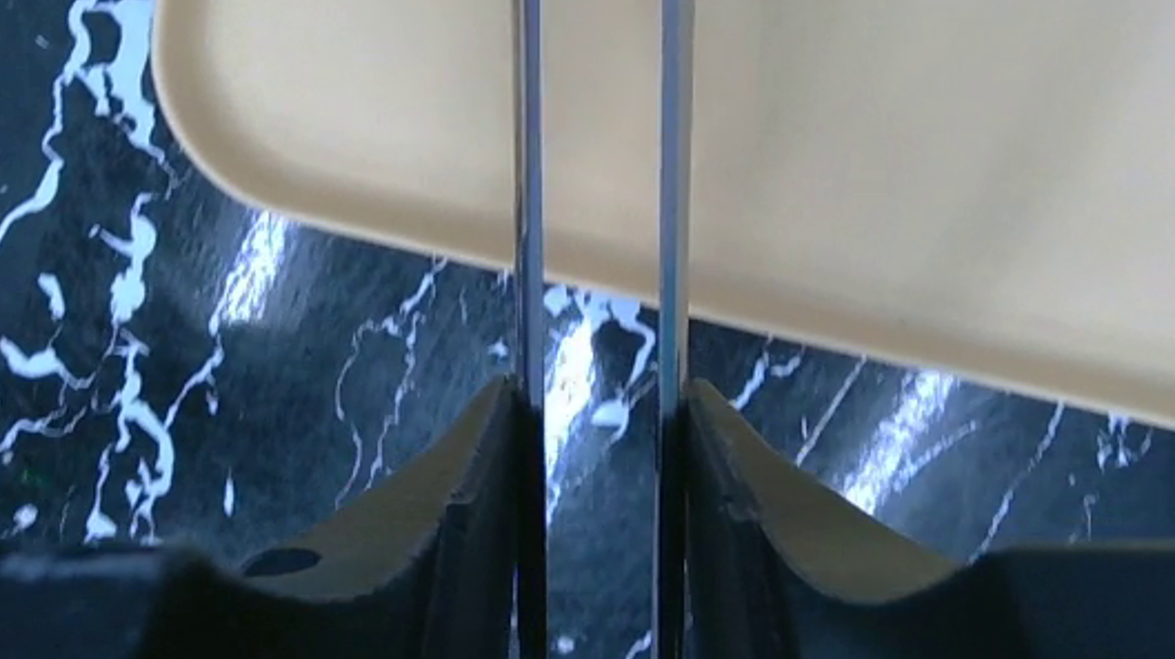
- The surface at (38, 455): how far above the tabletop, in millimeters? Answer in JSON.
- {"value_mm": 0}
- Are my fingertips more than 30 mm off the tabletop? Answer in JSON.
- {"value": true}
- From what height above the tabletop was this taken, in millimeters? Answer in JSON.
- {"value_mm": 206}
